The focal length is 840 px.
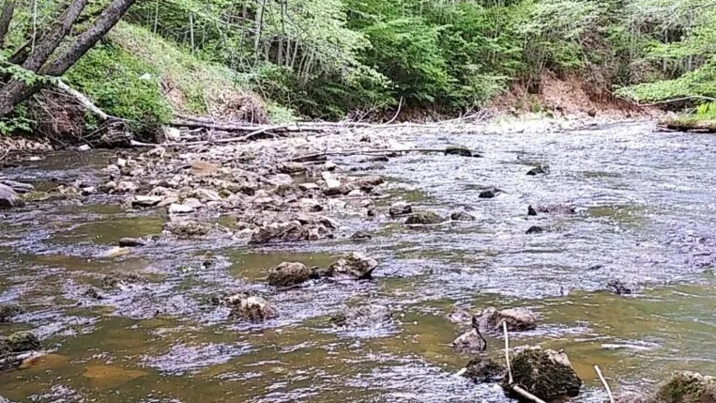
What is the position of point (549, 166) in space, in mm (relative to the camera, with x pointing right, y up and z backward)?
(3170, 572, -13733)

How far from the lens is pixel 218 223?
8.76 meters

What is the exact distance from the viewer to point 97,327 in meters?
5.22

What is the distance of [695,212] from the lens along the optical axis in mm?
8733

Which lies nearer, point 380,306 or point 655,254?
point 380,306

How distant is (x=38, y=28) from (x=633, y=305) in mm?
11948

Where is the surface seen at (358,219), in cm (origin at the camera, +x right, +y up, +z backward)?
(2, -19, -896)

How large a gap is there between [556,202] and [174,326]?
19.0 feet

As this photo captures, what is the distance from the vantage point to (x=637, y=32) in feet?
122

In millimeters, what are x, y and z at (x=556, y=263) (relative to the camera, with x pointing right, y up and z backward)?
(1590, -496, -6630)

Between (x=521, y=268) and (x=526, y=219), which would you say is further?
(x=526, y=219)

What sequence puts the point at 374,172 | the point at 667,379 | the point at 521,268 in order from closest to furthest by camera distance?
the point at 667,379 < the point at 521,268 < the point at 374,172

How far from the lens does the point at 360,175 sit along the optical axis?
12.5 metres

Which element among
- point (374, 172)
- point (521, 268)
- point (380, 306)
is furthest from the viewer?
point (374, 172)

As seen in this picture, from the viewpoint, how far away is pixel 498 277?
6201 millimetres

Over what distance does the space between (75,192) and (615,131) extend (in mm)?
15274

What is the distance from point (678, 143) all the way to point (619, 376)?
1425 cm

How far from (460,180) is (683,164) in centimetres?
395

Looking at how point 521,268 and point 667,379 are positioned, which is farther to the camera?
point 521,268

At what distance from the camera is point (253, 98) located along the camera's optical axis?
2154 cm

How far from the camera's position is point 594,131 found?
22152 mm

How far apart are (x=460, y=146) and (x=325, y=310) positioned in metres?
12.3

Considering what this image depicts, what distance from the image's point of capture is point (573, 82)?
126 feet
